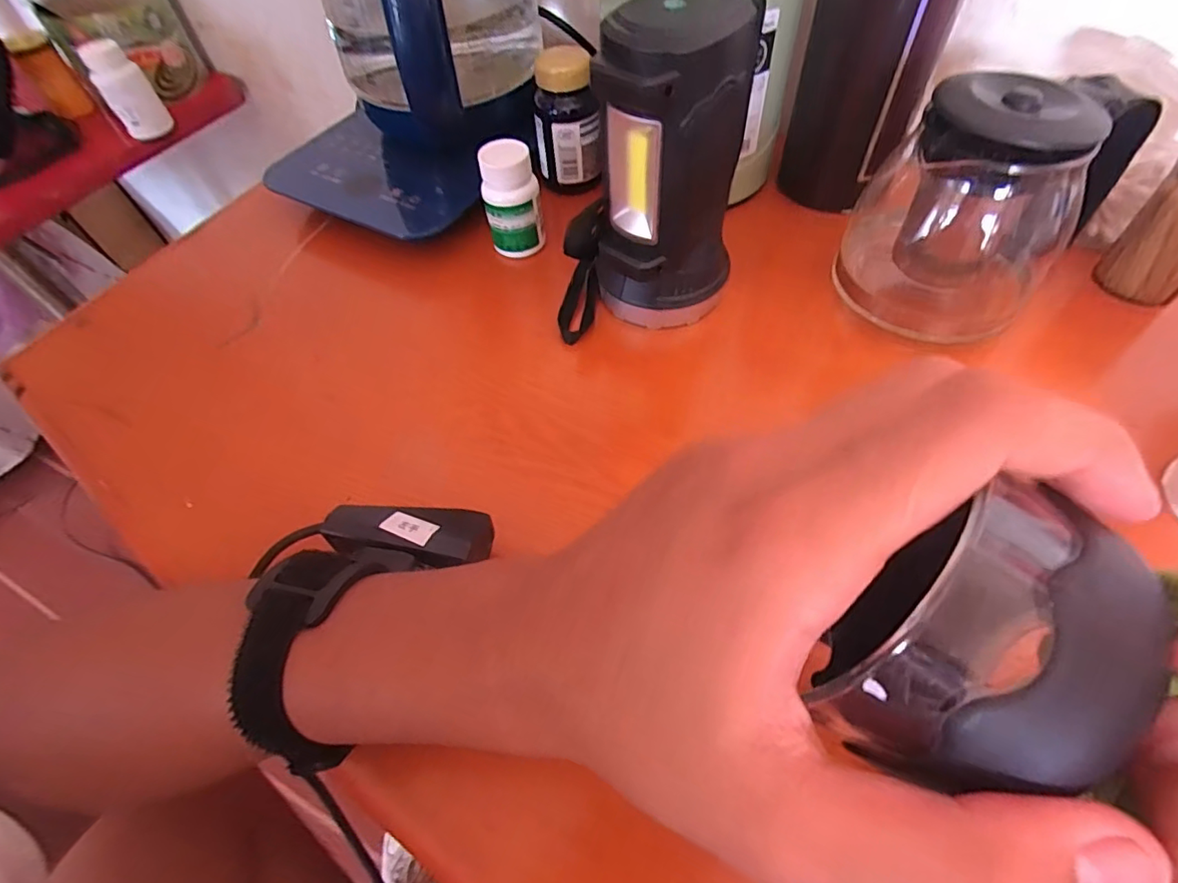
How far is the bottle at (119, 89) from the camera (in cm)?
61.7
